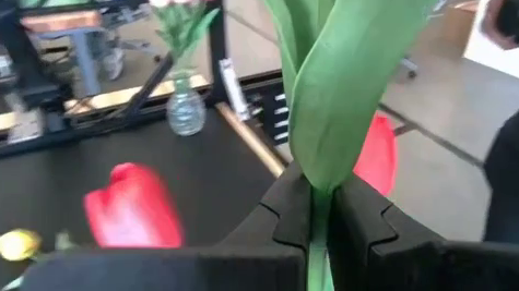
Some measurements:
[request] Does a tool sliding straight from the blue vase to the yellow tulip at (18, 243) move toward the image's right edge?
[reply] no
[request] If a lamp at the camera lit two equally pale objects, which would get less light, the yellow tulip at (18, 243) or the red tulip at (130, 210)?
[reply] the yellow tulip
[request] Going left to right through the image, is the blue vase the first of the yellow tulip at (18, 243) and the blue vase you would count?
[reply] no
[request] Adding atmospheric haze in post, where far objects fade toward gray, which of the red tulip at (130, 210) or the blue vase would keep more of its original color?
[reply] the red tulip
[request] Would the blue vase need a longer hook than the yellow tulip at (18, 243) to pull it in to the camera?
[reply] yes
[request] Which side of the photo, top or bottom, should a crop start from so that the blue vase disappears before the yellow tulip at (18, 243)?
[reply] top
